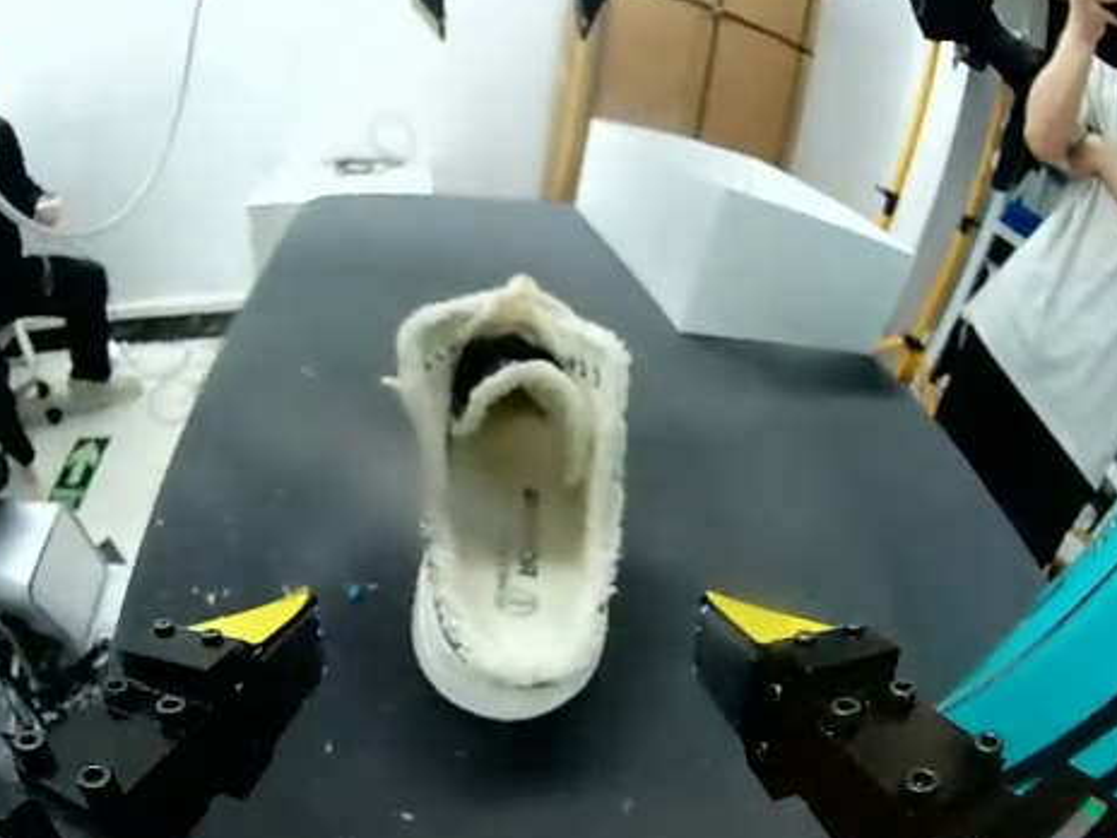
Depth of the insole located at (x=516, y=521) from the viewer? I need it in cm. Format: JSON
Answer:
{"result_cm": 22.7}
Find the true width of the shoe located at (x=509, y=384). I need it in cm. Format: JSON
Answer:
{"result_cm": 7.4}
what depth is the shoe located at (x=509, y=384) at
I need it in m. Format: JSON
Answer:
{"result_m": 0.198}
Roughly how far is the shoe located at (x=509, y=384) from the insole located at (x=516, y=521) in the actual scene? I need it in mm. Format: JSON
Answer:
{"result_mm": 66}
